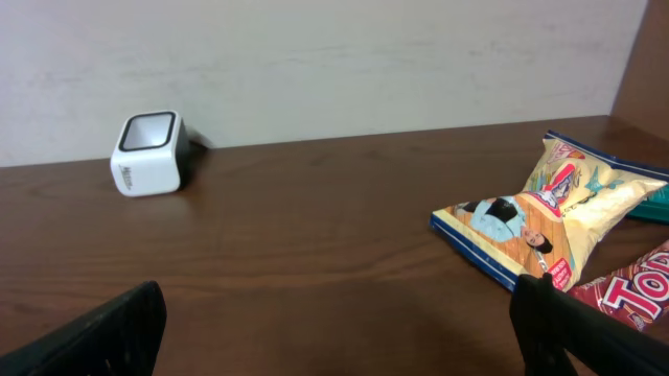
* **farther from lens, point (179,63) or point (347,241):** Point (179,63)
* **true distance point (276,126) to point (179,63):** 0.180 m
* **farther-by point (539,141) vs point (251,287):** 0.223 m
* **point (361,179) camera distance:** 0.485 m
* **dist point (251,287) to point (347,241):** 0.112 m
